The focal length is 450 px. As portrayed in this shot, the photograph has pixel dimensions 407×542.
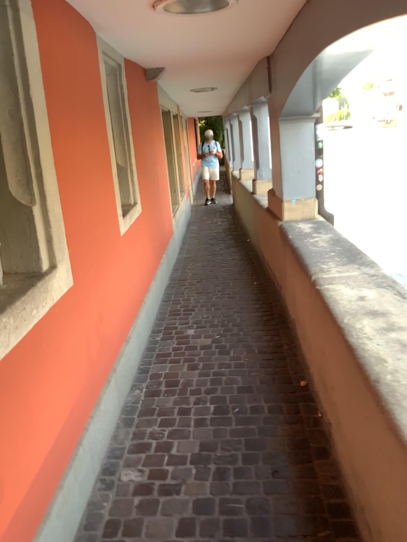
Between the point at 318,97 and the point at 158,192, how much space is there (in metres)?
2.12

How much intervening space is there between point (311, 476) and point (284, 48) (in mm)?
2572

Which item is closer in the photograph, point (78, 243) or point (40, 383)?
point (40, 383)

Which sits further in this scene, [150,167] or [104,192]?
[150,167]

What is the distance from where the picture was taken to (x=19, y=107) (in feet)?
5.21

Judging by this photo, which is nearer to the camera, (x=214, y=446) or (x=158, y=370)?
(x=214, y=446)

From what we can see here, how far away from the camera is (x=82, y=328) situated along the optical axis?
2035mm

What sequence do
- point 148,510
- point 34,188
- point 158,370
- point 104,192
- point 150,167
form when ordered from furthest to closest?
point 150,167 → point 158,370 → point 104,192 → point 148,510 → point 34,188

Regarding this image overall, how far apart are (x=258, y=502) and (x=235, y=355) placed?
4.24 feet

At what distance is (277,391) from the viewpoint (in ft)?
8.48

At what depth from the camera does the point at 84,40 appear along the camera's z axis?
7.15ft

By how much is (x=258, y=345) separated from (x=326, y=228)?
40.7 inches

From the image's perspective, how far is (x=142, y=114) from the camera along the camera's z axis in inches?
159

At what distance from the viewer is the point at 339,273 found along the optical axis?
2.45 meters

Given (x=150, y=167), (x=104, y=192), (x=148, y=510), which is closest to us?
(x=148, y=510)

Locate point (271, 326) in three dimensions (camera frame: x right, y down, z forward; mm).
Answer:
(522, 442, 3486)

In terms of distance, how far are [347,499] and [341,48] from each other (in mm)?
1888

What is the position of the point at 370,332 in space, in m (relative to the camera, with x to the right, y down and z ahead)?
(0.65, 0.25, 1.74)

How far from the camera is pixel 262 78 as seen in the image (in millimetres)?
4266

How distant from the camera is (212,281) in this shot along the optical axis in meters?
4.62

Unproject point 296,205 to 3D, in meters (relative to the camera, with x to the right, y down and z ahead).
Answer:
(0.82, -0.57, 3.99)

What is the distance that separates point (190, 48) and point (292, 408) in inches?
99.4

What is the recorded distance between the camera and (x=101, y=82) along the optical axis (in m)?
2.55
